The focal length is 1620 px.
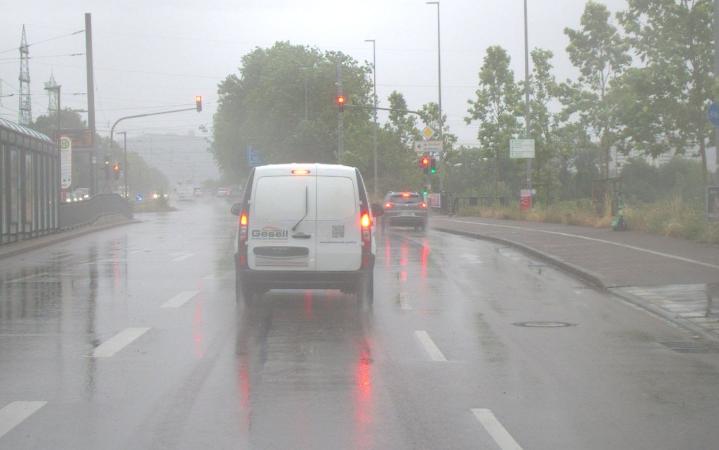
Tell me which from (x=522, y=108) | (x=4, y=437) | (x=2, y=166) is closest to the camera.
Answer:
(x=4, y=437)

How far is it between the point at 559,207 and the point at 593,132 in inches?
513

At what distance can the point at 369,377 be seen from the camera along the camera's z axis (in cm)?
1933

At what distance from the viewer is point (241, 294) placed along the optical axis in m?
19.9

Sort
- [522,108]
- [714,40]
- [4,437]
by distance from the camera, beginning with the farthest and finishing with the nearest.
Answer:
[522,108] → [714,40] → [4,437]

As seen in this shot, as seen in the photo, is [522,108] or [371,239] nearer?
[371,239]

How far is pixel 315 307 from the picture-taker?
19.3 metres

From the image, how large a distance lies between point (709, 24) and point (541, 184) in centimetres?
2376

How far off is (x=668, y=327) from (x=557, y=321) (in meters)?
1.25

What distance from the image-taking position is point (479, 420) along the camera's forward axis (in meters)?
10.7

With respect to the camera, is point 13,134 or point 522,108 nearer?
point 13,134

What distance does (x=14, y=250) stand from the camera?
112 feet

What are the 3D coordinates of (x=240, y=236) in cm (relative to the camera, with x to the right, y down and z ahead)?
(-142, 13, 1919)

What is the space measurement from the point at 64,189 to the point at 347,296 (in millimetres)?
29354

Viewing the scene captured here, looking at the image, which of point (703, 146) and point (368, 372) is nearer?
point (368, 372)

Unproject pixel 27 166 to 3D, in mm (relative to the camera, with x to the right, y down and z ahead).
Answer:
(-8050, -1397, 39033)

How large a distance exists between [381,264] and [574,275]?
995cm

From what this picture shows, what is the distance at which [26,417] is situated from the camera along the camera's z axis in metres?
10.7

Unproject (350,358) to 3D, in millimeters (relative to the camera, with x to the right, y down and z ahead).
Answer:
(-112, 1577, 19313)

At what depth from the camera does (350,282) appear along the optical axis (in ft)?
63.3

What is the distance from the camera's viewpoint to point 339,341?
63.5ft

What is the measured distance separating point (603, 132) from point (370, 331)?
127 ft

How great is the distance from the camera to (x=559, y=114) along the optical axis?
231ft
